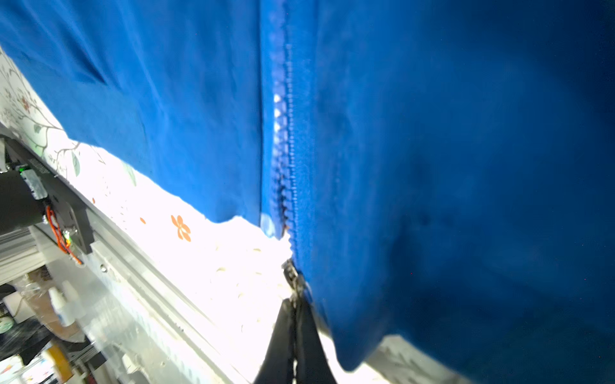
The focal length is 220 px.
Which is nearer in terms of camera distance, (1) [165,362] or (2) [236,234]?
(2) [236,234]

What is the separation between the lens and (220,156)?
8.1 cm

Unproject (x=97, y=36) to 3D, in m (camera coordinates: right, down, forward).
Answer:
(-0.084, -0.060, 0.090)

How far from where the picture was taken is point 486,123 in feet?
0.148

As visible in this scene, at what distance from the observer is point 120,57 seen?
0.292 ft

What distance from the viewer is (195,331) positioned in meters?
0.170

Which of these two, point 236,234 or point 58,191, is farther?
point 58,191

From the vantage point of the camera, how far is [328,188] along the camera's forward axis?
0.067 m

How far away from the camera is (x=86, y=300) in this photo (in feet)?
1.199

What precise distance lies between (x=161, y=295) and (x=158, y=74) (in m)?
0.178

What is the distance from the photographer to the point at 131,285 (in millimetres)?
216

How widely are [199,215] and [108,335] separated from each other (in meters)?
0.424

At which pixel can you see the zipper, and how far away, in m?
(283, 140), 0.067 m

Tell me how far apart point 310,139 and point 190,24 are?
0.155 feet

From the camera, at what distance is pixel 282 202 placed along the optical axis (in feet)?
0.256

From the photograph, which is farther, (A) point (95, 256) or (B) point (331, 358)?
(A) point (95, 256)

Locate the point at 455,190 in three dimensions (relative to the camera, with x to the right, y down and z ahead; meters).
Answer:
(0.037, 0.000, 0.051)

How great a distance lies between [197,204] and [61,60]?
0.327 feet
